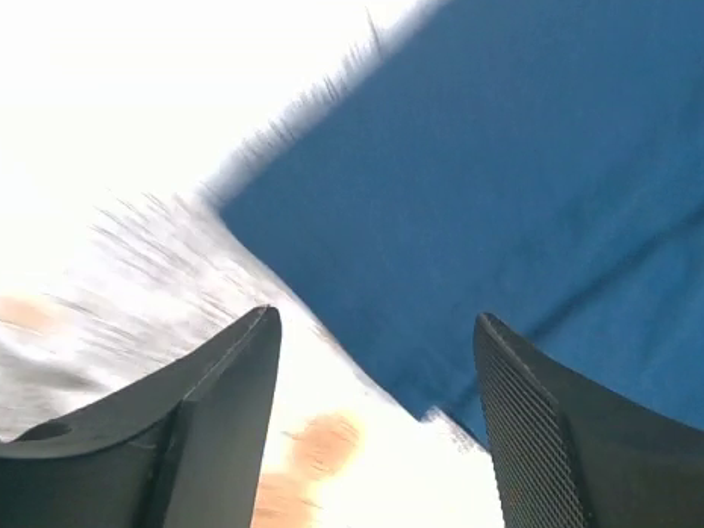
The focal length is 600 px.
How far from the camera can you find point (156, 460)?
0.07 metres

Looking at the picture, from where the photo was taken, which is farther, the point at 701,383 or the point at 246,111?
the point at 701,383

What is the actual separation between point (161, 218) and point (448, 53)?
11.0 centimetres

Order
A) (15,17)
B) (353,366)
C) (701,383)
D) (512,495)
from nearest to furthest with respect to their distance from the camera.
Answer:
(512,495), (15,17), (353,366), (701,383)

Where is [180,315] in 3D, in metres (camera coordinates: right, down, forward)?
(-0.059, 0.018, 0.210)

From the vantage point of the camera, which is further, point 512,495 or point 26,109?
point 26,109

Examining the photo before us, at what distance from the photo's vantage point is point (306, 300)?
0.21m

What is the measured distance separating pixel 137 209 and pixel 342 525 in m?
0.15

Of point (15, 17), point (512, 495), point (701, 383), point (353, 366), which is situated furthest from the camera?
point (701, 383)

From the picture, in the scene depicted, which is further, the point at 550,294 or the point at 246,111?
the point at 550,294

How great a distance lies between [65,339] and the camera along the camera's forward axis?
0.674ft

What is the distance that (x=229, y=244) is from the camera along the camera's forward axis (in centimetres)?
20.4

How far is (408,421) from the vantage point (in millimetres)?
239

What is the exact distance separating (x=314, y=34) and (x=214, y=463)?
0.14m

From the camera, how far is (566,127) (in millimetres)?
209

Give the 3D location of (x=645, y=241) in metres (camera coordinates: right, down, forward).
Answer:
(0.116, -0.009, 0.228)

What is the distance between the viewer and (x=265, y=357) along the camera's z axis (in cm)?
13.7

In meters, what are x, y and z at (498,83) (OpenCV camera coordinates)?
(0.051, -0.062, 0.201)

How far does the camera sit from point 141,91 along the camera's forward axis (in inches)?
7.27

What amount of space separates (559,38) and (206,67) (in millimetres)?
119

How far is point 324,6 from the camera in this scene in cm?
18.6

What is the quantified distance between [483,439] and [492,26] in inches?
6.34

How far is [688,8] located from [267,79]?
151mm
